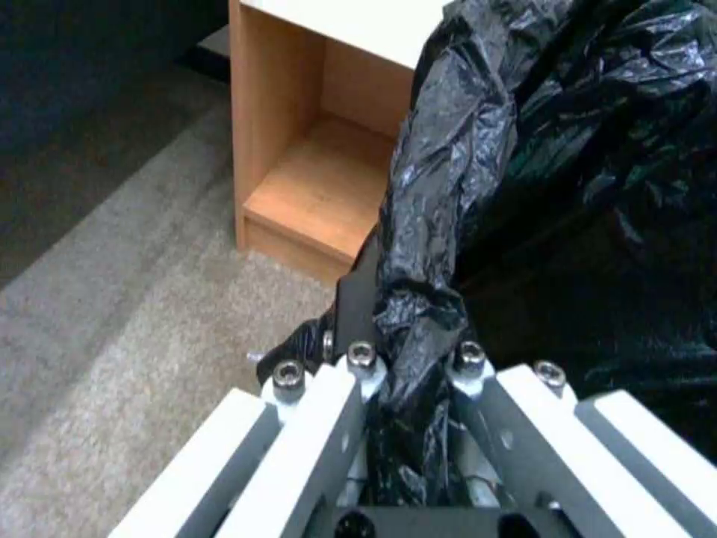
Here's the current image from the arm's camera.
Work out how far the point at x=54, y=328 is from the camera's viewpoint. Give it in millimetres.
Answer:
449 millimetres
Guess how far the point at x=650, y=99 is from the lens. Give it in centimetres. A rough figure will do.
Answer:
13 centimetres
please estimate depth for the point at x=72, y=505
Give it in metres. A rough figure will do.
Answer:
0.35 metres
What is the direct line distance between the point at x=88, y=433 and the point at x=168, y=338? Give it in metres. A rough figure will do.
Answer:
0.11 metres
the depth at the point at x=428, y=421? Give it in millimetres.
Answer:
88 millimetres
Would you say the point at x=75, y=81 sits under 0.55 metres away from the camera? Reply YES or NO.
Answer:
YES
